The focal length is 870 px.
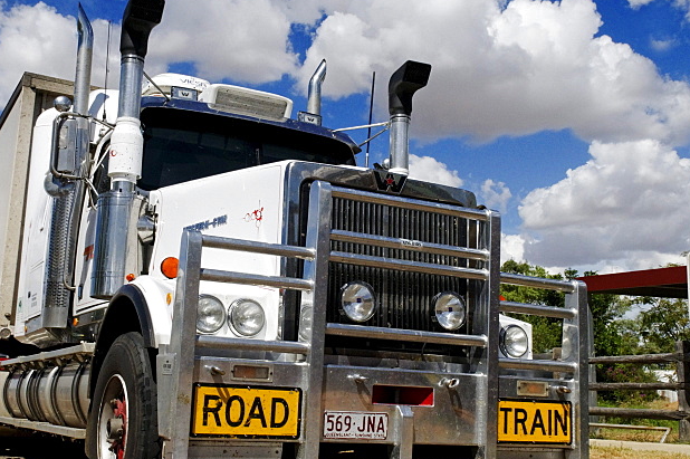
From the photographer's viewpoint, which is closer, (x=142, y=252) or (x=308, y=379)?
(x=308, y=379)

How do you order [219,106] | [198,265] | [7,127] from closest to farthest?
[198,265], [219,106], [7,127]

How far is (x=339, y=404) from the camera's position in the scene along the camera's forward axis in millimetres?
4578

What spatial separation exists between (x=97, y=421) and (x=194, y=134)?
7.64 feet

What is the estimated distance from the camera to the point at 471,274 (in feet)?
17.1

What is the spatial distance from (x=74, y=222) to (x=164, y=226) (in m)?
1.92

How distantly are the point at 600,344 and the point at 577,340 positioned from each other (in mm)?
33935

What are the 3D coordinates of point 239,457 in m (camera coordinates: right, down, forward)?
(-0.54, 1.15, 4.37)

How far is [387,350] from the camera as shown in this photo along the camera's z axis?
16.5 feet

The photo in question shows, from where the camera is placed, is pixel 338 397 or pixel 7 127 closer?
pixel 338 397

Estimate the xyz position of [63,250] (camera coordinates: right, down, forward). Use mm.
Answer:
(-2495, 187, 7554)

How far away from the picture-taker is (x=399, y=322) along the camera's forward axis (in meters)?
5.14

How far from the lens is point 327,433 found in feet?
14.8

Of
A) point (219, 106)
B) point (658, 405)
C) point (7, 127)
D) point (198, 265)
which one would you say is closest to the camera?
point (198, 265)

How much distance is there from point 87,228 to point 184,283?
3.15 meters

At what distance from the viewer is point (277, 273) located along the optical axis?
5.14m

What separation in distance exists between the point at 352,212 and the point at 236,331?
0.97m

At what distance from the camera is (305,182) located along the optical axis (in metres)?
5.12

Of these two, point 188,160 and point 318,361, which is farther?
point 188,160

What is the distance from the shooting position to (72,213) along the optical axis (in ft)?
24.9

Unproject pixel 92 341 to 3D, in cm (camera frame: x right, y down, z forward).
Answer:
(-203, 90, 687)

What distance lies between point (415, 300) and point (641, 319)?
1174 inches

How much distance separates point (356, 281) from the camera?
16.2 ft
